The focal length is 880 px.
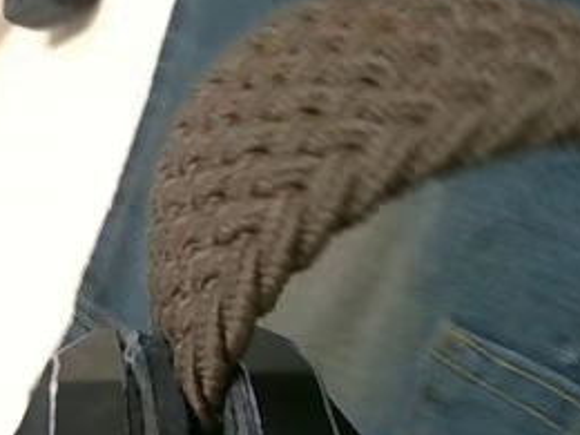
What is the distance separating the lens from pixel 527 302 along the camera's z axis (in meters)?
0.184

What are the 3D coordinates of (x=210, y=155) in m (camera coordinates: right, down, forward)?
(-0.007, -0.006, 0.080)

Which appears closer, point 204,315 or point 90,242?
point 204,315

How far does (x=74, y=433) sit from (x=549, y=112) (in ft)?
0.146

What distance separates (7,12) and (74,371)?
523 millimetres

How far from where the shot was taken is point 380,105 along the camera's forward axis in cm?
7.5

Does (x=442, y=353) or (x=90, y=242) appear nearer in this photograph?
(x=442, y=353)

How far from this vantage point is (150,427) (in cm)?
6.8

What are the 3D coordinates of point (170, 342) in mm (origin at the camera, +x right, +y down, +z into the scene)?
(-11, 11, 77)

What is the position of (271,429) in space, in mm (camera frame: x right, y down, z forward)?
(-1, 16, 67)

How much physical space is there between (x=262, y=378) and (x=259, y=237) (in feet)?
0.038

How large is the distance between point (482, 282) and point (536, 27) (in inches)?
4.83

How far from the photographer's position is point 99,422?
66mm

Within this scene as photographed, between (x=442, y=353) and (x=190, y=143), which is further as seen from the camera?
(x=442, y=353)

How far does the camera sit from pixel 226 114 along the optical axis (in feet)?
0.267

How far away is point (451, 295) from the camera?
0.203 metres

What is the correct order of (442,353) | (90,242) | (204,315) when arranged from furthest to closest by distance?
(90,242), (442,353), (204,315)

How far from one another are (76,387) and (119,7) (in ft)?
1.436

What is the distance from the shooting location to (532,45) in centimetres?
7.6

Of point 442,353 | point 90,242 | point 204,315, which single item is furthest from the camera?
point 90,242

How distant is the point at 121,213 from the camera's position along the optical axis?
0.398m

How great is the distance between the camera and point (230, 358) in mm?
73

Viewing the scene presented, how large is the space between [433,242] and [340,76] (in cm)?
13.9
